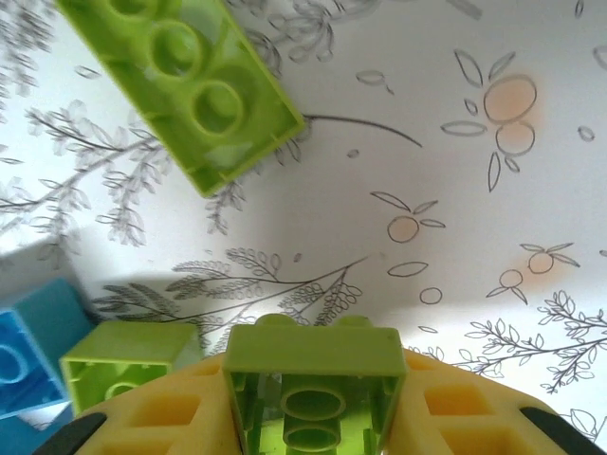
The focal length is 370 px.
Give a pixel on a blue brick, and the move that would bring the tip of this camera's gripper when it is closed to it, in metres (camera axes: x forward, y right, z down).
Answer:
[28, 352], offset (0.013, -0.081, 0.001)

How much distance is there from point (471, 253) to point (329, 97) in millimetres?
59

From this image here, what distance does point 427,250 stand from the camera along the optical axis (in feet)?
0.35

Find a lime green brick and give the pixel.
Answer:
[313,374]

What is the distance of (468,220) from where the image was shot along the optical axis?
103 mm

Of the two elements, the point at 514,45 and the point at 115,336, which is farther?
the point at 115,336

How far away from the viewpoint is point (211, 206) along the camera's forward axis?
0.11 m

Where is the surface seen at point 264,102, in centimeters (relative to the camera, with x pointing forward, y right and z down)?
(9.8, -1.1, -3.3)

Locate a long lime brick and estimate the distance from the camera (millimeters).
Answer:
(185, 85), 99 millimeters

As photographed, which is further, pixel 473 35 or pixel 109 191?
pixel 109 191

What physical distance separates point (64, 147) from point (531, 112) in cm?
12.9

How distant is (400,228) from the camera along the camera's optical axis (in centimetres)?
10.5

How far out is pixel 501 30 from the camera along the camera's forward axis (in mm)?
89

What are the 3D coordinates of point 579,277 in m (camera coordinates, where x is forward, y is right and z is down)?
(0.104, 0.078, 0.014)

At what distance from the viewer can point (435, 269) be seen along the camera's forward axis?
0.353 feet

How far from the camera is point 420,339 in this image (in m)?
0.12

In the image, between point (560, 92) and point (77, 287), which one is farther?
point (77, 287)

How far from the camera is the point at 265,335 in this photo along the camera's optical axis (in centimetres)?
7.4

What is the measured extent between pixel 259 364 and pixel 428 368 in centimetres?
3.6

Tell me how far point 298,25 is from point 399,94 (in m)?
0.03

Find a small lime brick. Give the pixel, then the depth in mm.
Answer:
[129,365], 107 mm
